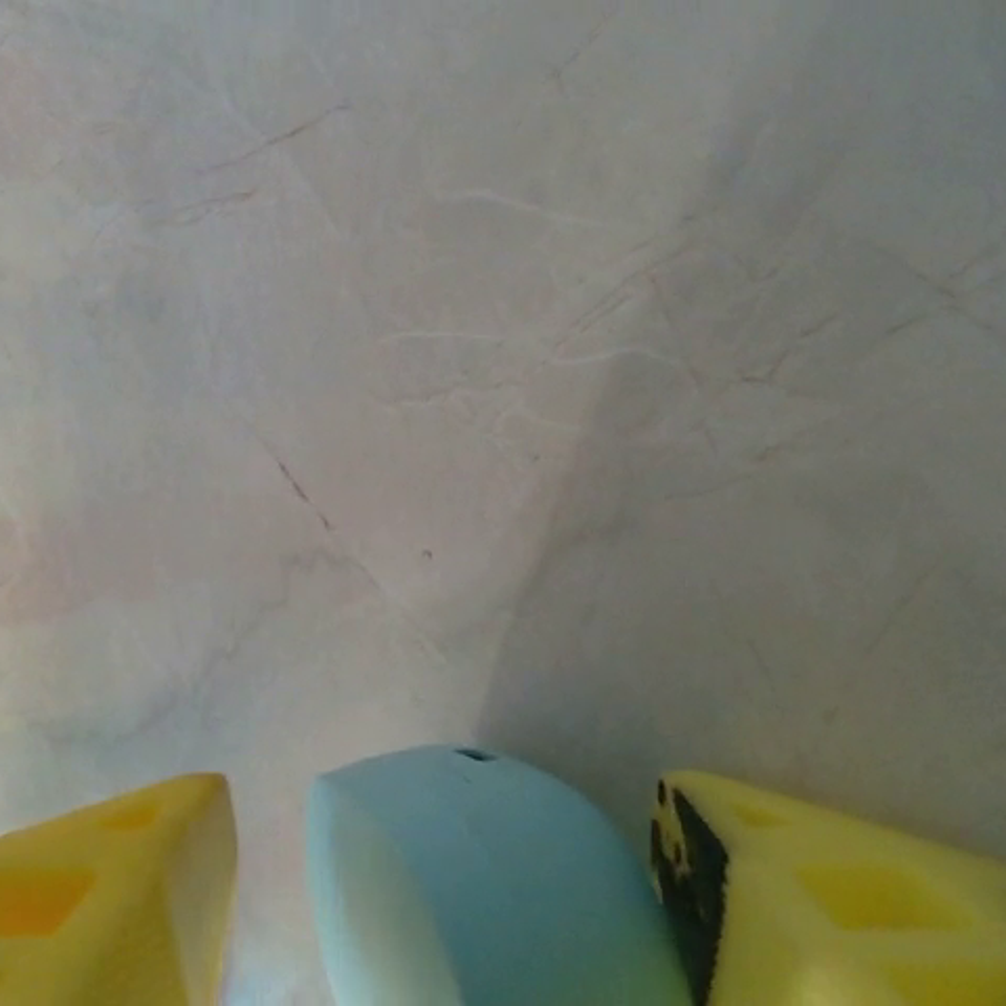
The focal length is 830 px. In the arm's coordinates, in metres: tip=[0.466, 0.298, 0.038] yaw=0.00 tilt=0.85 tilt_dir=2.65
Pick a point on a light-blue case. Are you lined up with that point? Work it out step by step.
Light-blue case: pixel (483, 883)
Going straight down, the gripper lands at: (443, 816)
Error right in the image ≈ 0.014 m
Error up in the image ≈ 0.001 m
Image right, in the arm's axes = (cos(yaw), sin(yaw)) = (cos(0.00), sin(0.00)) = (1.000, 0.000)
Image up, in the arm's axes = (-sin(yaw), cos(yaw)) = (0.000, 1.000)
Move = error right · image right + error up · image up = 0.014 · (1.000, 0.000) + 0.001 · (0.000, 1.000) = (0.014, 0.001) m
New position = tip + move = (0.466, 0.298) + (0.014, 0.001) = (0.480, 0.299) m
Distance to move = √(0.014² + 0.001²) = 0.014 m
Lined up (within 0.02 m)? 0.014 < 0.02, so yes
